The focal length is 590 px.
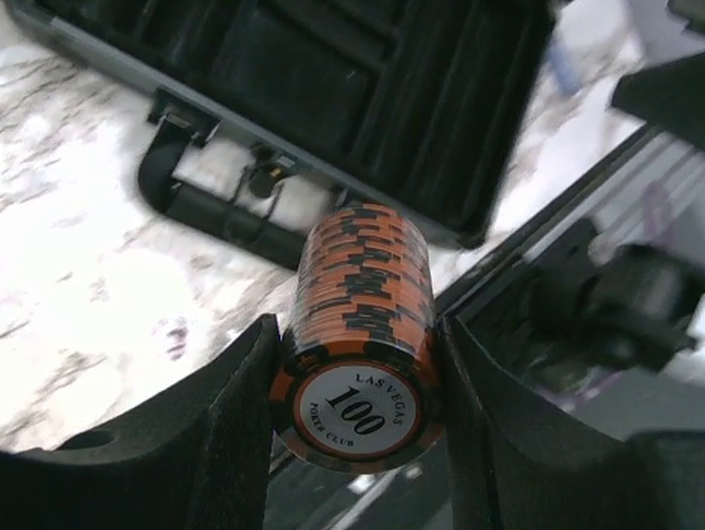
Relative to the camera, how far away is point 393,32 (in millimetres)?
406

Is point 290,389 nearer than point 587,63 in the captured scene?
Yes

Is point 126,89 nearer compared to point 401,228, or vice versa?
point 401,228

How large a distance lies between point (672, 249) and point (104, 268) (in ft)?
1.840

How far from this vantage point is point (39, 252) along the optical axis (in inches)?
13.09

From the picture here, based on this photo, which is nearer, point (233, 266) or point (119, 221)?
point (119, 221)

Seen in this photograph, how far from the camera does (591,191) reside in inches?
21.51

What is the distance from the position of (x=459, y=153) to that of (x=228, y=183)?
0.587 feet

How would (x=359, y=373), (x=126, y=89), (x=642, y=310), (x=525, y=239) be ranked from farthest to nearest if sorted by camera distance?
1. (x=525, y=239)
2. (x=642, y=310)
3. (x=126, y=89)
4. (x=359, y=373)

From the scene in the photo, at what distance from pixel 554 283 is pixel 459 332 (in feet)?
1.247

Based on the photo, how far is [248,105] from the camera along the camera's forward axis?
0.342 meters

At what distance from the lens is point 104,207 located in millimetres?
347

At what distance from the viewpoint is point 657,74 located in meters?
0.212

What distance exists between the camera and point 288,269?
0.403 meters

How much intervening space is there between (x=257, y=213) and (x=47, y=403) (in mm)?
159

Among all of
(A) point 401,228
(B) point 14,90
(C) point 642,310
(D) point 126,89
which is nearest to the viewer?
(A) point 401,228

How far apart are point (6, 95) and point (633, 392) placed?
23.04 inches

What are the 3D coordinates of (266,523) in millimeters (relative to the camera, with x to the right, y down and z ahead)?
(-14, 43, 100)

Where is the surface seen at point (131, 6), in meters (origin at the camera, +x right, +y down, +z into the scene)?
(-0.123, -0.144, 0.331)

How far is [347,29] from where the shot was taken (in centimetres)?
40.4

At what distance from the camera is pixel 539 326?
0.495 meters

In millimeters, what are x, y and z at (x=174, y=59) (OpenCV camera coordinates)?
(-105, -122, 351)

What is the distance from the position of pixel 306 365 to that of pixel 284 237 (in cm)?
26.0
